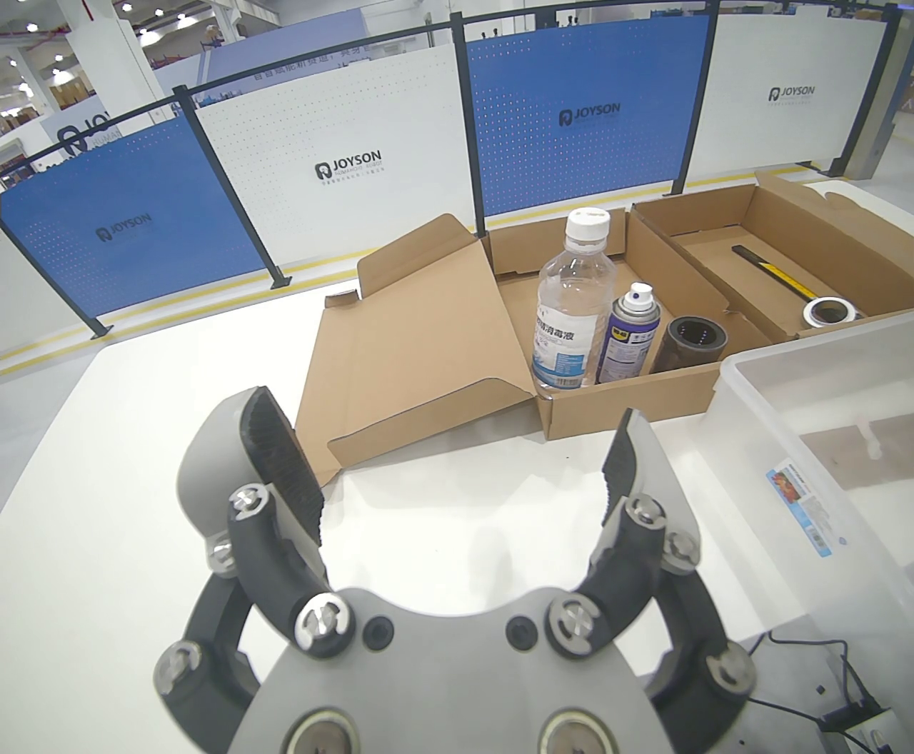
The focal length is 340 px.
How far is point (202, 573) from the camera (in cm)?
30.0
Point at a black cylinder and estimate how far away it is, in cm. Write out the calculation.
Pixel: (693, 341)
Edge pixels: (661, 346), (725, 334)
Span in the image = √((725 - 661)² + (346 - 334)²) = 65 px
True span ≈ 5.5 cm
Distance from the camera = focal length · true span / span in the image = 340 · 5.5 / 65 = 28.8 cm
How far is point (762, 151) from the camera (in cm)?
220.4
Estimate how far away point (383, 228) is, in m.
2.34
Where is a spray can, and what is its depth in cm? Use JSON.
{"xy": [636, 313], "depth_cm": 29.4}
